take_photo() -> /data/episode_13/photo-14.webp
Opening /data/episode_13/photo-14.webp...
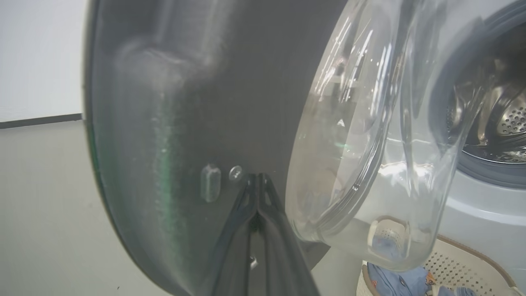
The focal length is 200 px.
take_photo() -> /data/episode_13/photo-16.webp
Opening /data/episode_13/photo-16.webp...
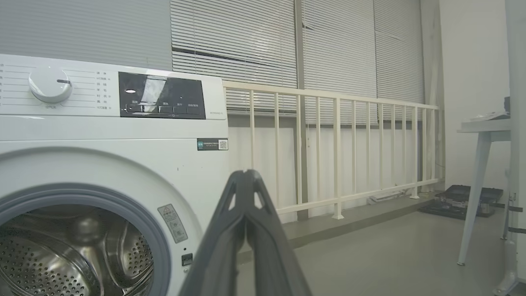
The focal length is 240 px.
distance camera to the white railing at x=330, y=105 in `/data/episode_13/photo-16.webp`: 1709 millimeters.
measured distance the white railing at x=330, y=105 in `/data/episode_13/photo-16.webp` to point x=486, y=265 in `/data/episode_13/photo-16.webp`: 1183 millimeters.
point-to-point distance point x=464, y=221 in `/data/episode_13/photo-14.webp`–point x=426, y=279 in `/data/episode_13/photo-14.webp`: 161 millimeters.
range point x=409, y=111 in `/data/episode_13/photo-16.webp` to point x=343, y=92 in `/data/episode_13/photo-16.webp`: 707 millimeters.
